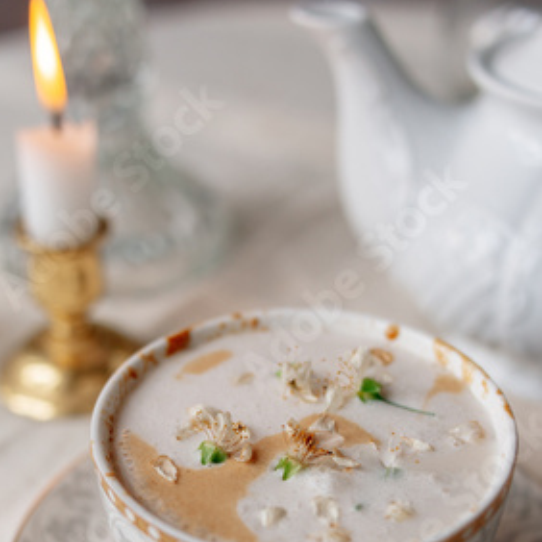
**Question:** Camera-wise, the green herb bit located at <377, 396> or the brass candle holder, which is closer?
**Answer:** green herb bit

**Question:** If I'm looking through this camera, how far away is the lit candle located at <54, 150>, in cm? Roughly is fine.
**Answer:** 50

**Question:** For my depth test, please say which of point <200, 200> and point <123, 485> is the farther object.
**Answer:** point <200, 200>

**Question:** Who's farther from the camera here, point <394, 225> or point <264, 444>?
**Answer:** point <394, 225>

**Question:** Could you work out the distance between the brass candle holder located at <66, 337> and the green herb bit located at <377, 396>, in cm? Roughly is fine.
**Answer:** 16

